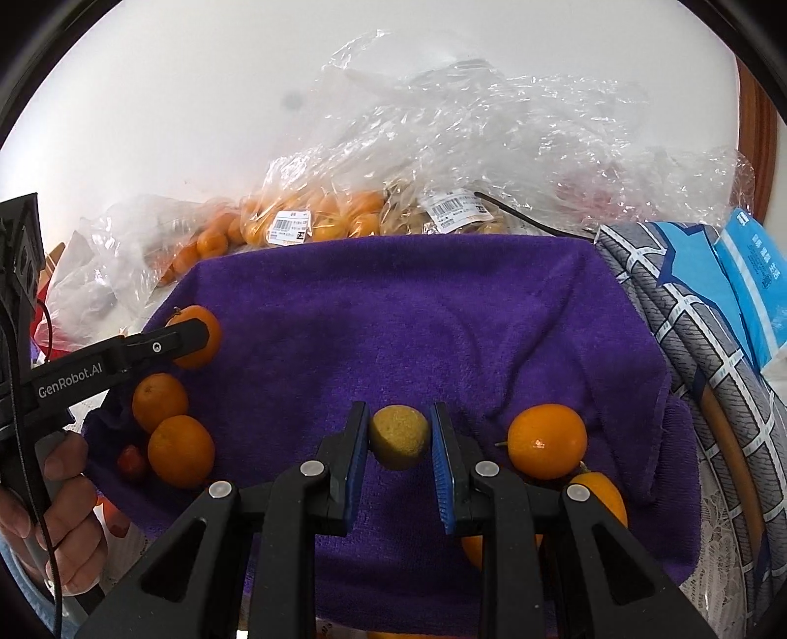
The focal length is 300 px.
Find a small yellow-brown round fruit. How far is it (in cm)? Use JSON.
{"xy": [397, 429], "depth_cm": 10.6}
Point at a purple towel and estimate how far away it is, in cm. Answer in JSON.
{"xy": [496, 327], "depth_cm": 16.7}
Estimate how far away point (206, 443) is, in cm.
12.5
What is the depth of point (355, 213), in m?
0.259
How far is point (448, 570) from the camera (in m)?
0.089
